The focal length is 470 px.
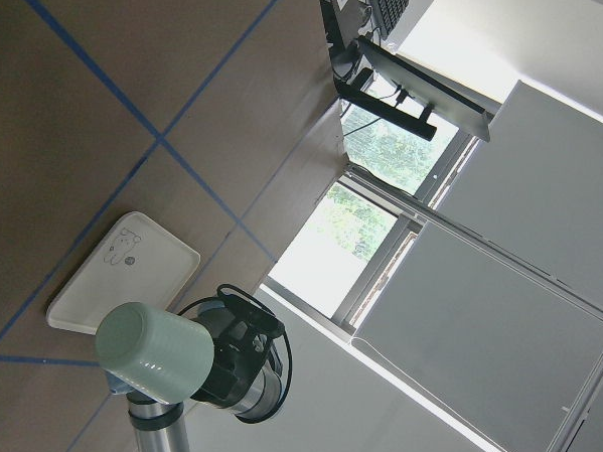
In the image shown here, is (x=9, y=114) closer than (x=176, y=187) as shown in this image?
Yes

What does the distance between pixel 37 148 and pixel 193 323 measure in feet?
0.97

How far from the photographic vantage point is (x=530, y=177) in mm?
2593

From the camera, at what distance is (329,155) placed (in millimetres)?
1359

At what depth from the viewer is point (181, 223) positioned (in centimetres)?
90.5

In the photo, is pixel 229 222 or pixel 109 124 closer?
pixel 109 124

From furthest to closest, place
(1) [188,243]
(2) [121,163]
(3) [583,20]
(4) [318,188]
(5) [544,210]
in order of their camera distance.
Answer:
(5) [544,210] → (3) [583,20] → (4) [318,188] → (1) [188,243] → (2) [121,163]

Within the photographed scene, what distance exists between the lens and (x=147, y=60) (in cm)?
62.4

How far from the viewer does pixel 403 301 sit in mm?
2477

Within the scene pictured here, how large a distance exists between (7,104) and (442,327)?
2.26 metres

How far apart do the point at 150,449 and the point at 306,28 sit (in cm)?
75.4

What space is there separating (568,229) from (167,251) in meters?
2.31

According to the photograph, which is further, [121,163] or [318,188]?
[318,188]

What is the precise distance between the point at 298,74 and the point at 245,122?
0.17 metres

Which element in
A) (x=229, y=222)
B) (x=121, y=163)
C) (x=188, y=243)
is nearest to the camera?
(x=121, y=163)

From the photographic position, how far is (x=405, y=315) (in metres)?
2.45

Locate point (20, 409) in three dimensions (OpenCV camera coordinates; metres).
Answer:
(-0.480, 0.313, 0.797)

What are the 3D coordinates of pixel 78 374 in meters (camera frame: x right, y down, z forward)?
(-0.424, 0.283, 0.887)

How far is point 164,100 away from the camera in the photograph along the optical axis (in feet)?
2.26

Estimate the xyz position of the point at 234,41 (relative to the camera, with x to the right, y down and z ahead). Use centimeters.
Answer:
(-10.6, -29.1, 74.5)

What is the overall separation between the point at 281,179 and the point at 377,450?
1.68 metres

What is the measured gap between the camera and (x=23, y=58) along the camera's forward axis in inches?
19.23

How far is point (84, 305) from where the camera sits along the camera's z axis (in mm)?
784
